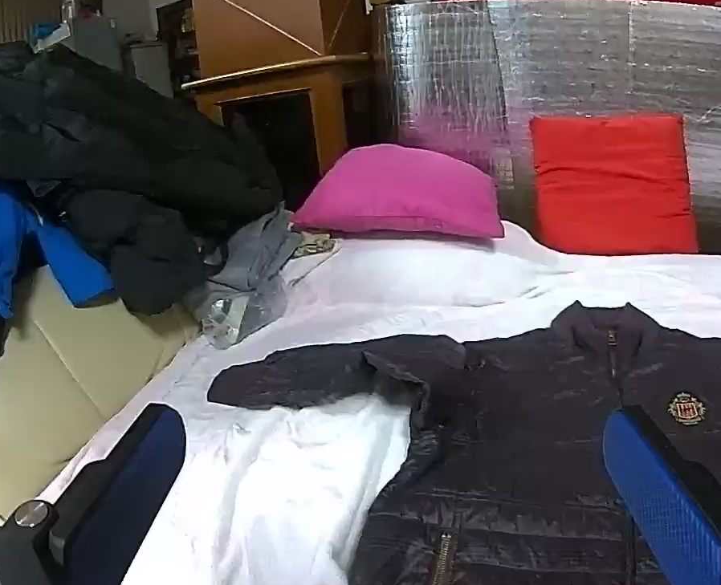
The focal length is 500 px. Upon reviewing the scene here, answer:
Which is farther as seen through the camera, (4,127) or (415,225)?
(415,225)

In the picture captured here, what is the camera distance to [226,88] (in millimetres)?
1178

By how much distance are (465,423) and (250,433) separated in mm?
273

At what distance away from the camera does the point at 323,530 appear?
1.498 feet

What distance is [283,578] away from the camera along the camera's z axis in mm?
419

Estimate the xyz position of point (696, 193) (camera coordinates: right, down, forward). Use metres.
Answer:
(0.875, -0.248, 1.051)

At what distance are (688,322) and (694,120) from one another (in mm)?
651

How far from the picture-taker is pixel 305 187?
4.049 ft

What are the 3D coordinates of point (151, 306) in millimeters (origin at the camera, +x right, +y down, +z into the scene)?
(-340, 27, 750)

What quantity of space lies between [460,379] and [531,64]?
912 millimetres

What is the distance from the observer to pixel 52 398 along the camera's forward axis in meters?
0.605

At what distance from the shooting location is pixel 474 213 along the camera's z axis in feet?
2.861

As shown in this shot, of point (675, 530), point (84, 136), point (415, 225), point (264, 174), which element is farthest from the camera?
point (264, 174)

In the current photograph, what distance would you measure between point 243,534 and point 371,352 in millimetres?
247

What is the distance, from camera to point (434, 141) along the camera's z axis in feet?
4.231

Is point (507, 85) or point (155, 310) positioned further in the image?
point (507, 85)

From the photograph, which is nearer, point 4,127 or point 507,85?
point 4,127

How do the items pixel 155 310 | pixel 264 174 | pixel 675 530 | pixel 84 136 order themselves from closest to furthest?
1. pixel 675 530
2. pixel 84 136
3. pixel 155 310
4. pixel 264 174

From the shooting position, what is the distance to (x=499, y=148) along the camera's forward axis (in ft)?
4.043

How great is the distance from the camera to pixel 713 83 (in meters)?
0.907

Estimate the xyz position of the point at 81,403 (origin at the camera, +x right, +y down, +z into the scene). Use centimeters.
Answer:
(-41.7, 16.9, 63.9)

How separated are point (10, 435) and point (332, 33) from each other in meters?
1.088

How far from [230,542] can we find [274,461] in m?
0.121
